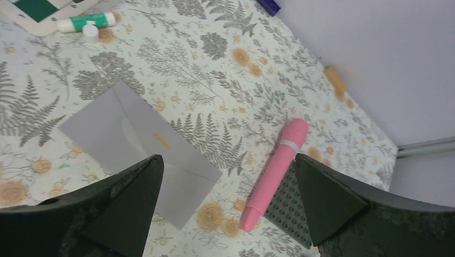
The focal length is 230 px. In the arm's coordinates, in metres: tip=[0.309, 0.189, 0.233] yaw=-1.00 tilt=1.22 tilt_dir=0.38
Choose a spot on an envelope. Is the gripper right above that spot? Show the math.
Envelope: at (120, 130)
Spot straight below the gripper: (162, 184)
Gap right in the picture ≈ -0.066 m
Gap up in the picture ≈ 0.073 m
Picture right, in the arm's axes = (cos(yaw), sin(yaw)) = (cos(-1.00), sin(-1.00)) = (0.540, -0.841)
Picture up, in the arm's axes = (-sin(yaw), cos(yaw)) = (0.841, 0.540)
Move = gap right * picture right + gap up * picture up = -0.066 * (0.540, -0.841) + 0.073 * (0.841, 0.540) = (0.026, 0.095) m
Goal = tip + move = (0.309, 0.189) + (0.026, 0.095) = (0.335, 0.284) m
Length of the move = sqrt(0.026^2 + 0.095^2) = 0.098 m
Lined up (within 0.02 m)? 0.098 >= 0.02, so no
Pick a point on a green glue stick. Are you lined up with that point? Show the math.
Green glue stick: at (101, 20)
Spot straight below the gripper: (162, 184)
Gap right in the picture ≈ -0.114 m
Gap up in the picture ≈ 0.239 m
Picture right, in the arm's axes = (cos(yaw), sin(yaw)) = (cos(-1.00), sin(-1.00)) = (0.540, -0.841)
Picture up, in the arm's axes = (-sin(yaw), cos(yaw)) = (0.841, 0.540)
Move = gap right * picture right + gap up * picture up = -0.114 * (0.540, -0.841) + 0.239 * (0.841, 0.540) = (0.139, 0.225) m
Goal = tip + move = (0.309, 0.189) + (0.139, 0.225) = (0.448, 0.414) m
Length of the move = sqrt(0.139^2 + 0.225^2) = 0.264 m
Lined up (within 0.02 m)? 0.264 >= 0.02, so no
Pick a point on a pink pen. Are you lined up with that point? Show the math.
Pink pen: at (293, 137)
Spot straight below the gripper: (162, 184)
Gap right in the picture ≈ 0.225 m
Gap up in the picture ≈ 0.088 m
Picture right, in the arm's axes = (cos(yaw), sin(yaw)) = (cos(-1.00), sin(-1.00)) = (0.540, -0.841)
Picture up, in the arm's axes = (-sin(yaw), cos(yaw)) = (0.841, 0.540)
Move = gap right * picture right + gap up * picture up = 0.225 * (0.540, -0.841) + 0.088 * (0.841, 0.540) = (0.196, -0.142) m
Goal = tip + move = (0.309, 0.189) + (0.196, -0.142) = (0.505, 0.047) m
Length of the move = sqrt(0.196^2 + (-0.142)^2) = 0.242 m
Lined up (within 0.02 m)? 0.242 >= 0.02, so no
